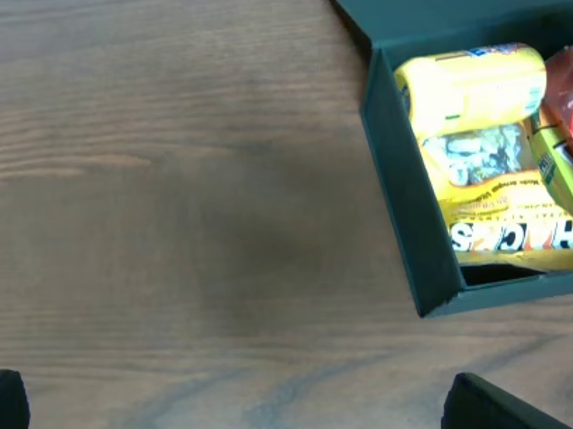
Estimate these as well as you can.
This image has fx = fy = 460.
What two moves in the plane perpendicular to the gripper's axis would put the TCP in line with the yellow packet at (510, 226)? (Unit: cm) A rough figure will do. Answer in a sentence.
It's 19 centimeters right and 5 centimeters down in the gripper's frame.
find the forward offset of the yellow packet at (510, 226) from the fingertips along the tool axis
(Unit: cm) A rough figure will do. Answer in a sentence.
Moving straight along its axis, the tool tip reaches the level of the yellow packet at (510, 226) after 20 centimeters.
